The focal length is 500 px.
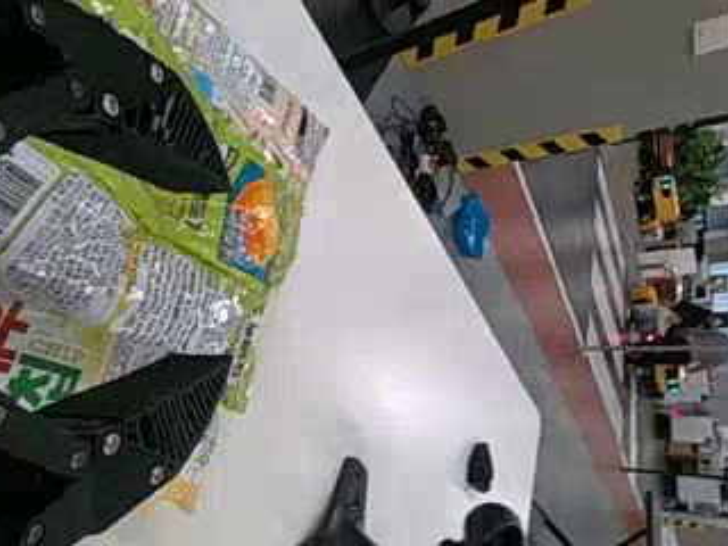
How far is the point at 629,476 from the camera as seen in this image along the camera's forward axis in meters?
6.595

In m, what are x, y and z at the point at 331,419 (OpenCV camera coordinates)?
(-0.033, 0.151, 0.511)

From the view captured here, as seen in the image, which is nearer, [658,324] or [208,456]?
[208,456]

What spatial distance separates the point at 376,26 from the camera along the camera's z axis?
2.068 m

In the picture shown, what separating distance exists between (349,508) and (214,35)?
453 millimetres

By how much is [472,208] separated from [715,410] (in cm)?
1031.8

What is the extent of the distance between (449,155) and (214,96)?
6.953 feet

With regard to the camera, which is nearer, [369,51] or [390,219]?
[390,219]

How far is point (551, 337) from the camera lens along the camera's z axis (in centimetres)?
418.5

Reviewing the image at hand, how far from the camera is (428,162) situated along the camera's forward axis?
2.211m

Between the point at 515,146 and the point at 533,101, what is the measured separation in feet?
0.807

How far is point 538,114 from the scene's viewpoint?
2.192 meters

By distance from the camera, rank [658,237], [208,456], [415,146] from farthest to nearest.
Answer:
[658,237] > [415,146] > [208,456]

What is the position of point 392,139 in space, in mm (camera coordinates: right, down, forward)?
(122, -564, 2084)

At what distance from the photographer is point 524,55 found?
2.050 metres

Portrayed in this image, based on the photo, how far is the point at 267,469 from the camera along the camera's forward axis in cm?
43.7

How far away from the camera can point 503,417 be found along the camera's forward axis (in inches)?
36.14

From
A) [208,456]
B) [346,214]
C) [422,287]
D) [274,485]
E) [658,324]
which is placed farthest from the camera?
[658,324]

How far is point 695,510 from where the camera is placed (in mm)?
8315

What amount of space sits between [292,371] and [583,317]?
5215mm

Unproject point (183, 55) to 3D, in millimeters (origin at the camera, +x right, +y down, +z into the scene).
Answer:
(-130, -157, 361)

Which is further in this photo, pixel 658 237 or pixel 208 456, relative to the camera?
pixel 658 237

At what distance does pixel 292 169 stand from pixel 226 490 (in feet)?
0.902
